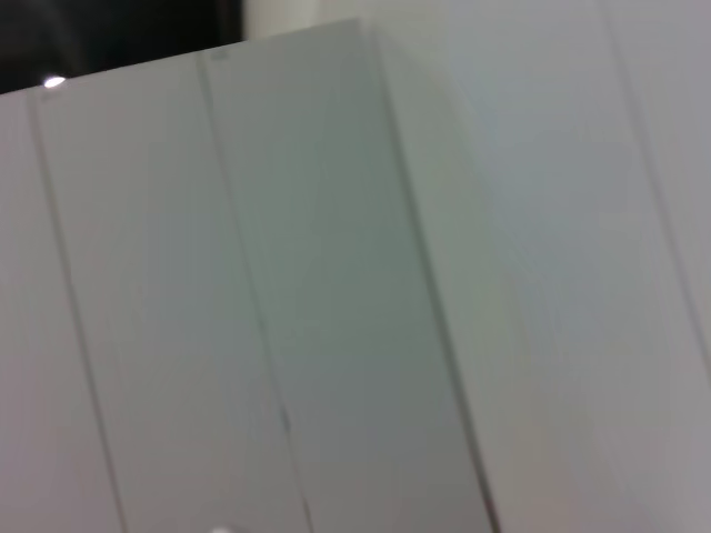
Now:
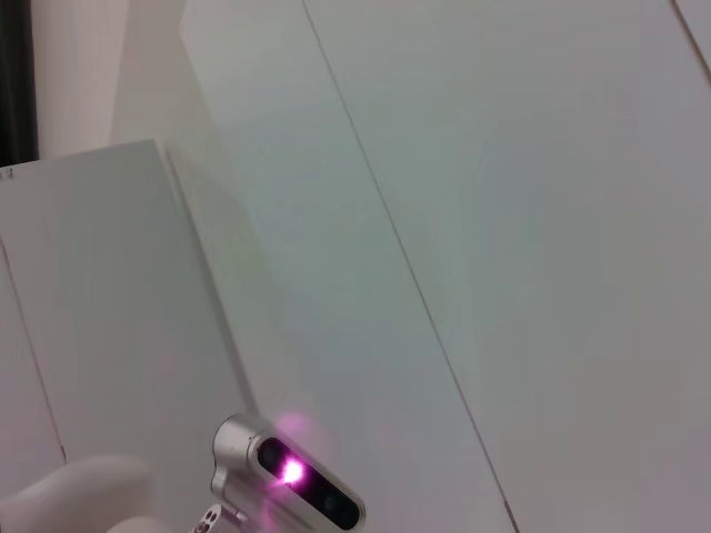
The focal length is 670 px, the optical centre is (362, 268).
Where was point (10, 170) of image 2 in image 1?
[219, 50]
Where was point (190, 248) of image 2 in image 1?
[384, 135]
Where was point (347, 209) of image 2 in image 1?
[573, 97]
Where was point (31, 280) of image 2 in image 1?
[237, 160]
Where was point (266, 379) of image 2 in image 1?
[455, 275]
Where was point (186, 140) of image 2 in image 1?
[388, 18]
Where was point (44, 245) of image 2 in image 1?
[249, 127]
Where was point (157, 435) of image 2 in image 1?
[345, 317]
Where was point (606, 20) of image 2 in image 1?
out of view
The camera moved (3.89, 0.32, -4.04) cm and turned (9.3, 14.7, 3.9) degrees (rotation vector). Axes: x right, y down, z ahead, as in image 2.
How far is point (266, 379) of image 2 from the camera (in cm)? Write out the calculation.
In image 1: (455, 275)
Lens distortion: small
Without the rotation = (455, 275) rotated by (-9.3, -14.7, -3.9) degrees = (286, 385)
Parallax in x = 286 - 266 = 20 px
Pixels from centre = 286 - 362 = -76 px
Depth = (focal length × move right - pixels from centre × move ahead) / parallax = (670 × 3.89 - (-76) × (-4.04)) / 20 = (2606.3 - 307.04) / 20 = 2299.26 / 20 = 115.0 cm
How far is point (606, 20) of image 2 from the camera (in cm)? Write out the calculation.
In image 1: out of view, so can't triangulate
Estimated depth ≈ 43.7 cm
